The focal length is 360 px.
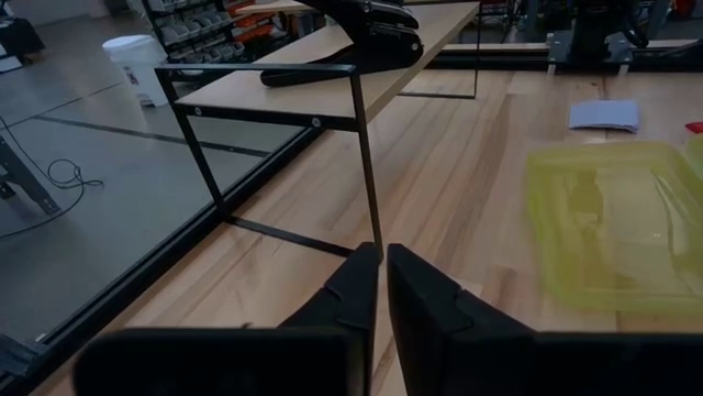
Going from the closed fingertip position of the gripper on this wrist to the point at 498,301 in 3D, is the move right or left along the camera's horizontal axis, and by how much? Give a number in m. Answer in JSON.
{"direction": "right", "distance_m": 0.108}

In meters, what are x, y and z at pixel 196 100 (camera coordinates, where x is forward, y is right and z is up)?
(0.327, -0.146, 0.093)

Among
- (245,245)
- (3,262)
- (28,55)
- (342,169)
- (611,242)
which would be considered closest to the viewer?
(611,242)

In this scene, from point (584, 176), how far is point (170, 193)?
1.920m

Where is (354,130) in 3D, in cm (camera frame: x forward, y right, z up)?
(25.4, 0.0, 5.0)

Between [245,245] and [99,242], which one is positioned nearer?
[245,245]

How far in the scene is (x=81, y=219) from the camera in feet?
5.861

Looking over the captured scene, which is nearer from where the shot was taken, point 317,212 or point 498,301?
point 498,301

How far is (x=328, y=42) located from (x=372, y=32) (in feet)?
0.429

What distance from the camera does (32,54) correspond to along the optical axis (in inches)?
138.56

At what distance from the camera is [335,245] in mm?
371

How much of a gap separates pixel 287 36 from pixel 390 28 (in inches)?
136.10

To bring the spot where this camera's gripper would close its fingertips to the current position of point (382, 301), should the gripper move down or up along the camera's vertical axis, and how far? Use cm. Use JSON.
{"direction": "down", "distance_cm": 6.9}

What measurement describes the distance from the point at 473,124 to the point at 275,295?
0.383 meters

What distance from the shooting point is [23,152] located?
8.278 feet

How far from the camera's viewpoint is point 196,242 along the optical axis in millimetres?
405

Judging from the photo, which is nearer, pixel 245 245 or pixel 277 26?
pixel 245 245

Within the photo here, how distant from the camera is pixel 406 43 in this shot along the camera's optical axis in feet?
1.009

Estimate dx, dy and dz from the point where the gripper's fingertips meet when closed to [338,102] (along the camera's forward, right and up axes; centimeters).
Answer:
(16.3, -2.2, 9.4)

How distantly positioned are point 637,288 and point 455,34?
0.325m

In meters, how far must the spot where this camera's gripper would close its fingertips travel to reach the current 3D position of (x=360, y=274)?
0.030

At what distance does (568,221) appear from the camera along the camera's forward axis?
13.69 inches

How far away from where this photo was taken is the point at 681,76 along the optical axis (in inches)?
21.99

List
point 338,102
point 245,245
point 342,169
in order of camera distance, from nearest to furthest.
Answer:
point 338,102, point 245,245, point 342,169

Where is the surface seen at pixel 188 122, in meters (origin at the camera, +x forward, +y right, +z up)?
(0.346, -0.162, 0.076)

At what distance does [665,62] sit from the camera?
0.578m

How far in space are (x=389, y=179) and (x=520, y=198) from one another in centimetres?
15.4
